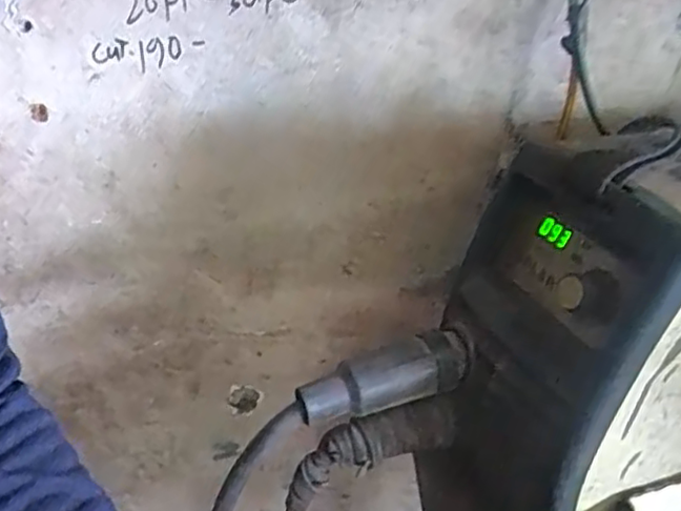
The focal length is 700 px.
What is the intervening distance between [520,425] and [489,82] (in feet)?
0.949

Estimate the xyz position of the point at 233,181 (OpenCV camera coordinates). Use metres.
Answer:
(-0.090, -0.063, 0.593)

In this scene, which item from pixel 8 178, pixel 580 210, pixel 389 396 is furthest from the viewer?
pixel 8 178

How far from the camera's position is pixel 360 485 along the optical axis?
78.0 cm

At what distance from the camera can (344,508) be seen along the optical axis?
79.6 cm

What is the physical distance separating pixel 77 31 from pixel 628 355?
1.455 feet

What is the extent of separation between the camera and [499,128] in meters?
0.575

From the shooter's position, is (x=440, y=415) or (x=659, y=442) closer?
(x=659, y=442)

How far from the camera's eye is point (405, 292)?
64.9cm

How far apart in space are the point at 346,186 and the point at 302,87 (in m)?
0.094

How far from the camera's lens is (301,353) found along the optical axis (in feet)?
2.221

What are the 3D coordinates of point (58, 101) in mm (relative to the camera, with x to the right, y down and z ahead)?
(-223, -122, 556)

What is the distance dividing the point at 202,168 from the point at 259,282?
119 millimetres

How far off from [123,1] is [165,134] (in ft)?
0.345

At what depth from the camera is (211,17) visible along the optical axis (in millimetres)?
519

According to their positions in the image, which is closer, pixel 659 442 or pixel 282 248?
pixel 659 442

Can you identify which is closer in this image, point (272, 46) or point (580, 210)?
point (580, 210)

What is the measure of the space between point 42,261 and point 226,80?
0.798ft

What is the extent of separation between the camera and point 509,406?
403 millimetres

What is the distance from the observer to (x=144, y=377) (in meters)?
0.697

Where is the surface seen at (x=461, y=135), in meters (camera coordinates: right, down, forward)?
(0.100, -0.099, 0.581)

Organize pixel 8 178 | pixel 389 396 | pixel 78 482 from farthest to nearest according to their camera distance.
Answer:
pixel 8 178
pixel 389 396
pixel 78 482

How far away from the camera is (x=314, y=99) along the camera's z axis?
22.24 inches
